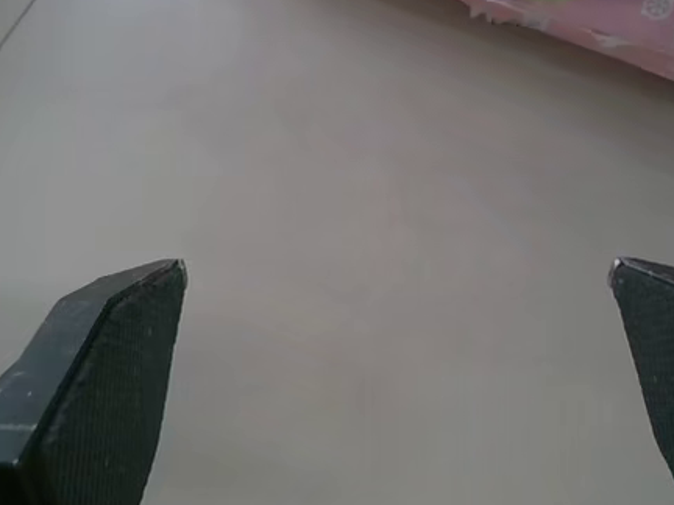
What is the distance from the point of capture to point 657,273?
9.1 cm

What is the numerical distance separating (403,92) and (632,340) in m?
0.19

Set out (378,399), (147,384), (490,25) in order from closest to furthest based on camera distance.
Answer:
(147,384)
(378,399)
(490,25)

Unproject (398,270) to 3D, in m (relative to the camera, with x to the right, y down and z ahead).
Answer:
(0.023, 0.007, 0.229)

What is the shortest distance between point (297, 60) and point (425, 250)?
0.10 meters

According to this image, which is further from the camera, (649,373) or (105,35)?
(105,35)

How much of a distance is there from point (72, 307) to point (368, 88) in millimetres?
208

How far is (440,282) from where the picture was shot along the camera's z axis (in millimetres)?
227

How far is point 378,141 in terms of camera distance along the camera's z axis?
0.829 feet

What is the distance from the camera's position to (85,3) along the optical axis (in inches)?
11.14

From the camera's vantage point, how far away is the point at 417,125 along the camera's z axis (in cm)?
25.6

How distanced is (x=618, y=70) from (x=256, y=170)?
0.542ft

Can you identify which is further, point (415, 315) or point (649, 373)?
point (415, 315)

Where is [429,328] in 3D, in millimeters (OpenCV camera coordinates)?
(33, 27, 220)

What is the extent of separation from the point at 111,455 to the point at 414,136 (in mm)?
205

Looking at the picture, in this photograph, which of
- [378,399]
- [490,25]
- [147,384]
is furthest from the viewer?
[490,25]

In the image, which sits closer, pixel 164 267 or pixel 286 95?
pixel 164 267

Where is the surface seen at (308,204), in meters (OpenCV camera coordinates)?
(-0.011, -0.019, 0.240)

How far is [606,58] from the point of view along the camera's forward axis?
0.893ft

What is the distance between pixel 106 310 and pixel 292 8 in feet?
0.79

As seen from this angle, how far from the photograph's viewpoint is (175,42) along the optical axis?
27.3 centimetres

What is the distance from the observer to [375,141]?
25.3 cm

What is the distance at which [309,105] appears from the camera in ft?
0.85
